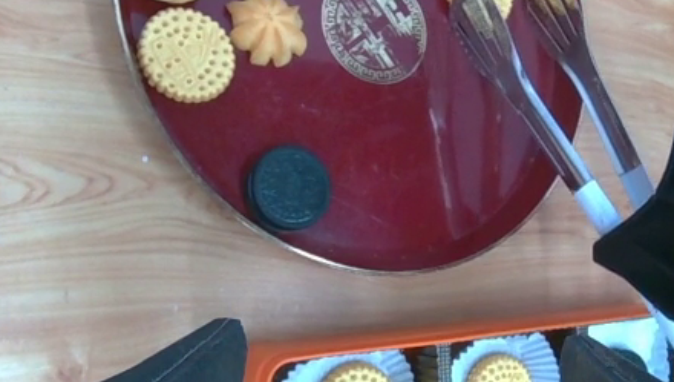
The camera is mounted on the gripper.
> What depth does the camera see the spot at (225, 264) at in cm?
36.4
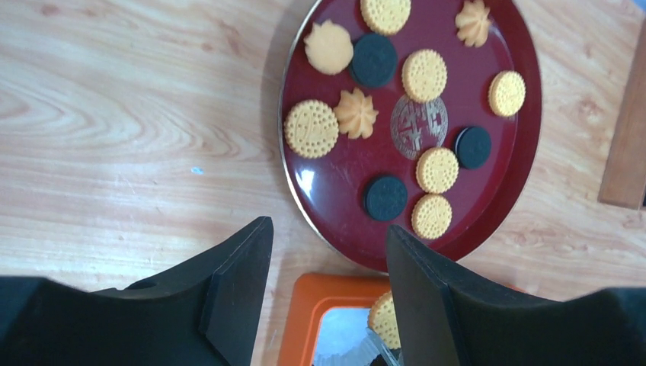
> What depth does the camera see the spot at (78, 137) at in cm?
22.7
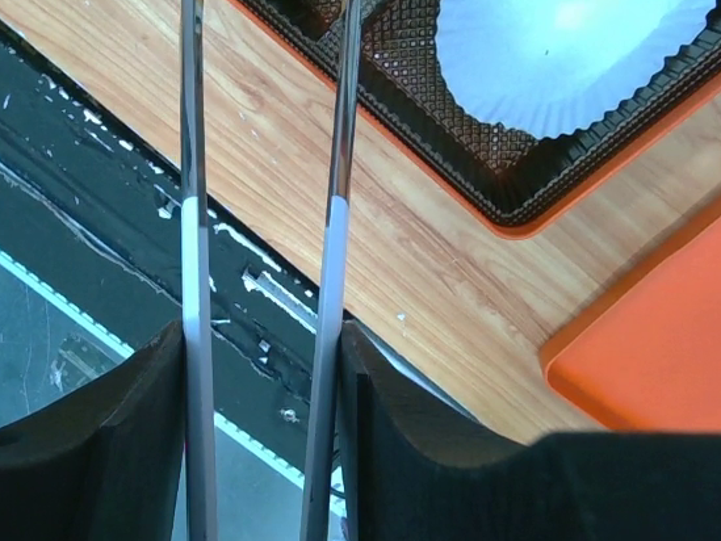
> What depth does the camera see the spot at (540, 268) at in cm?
30.0
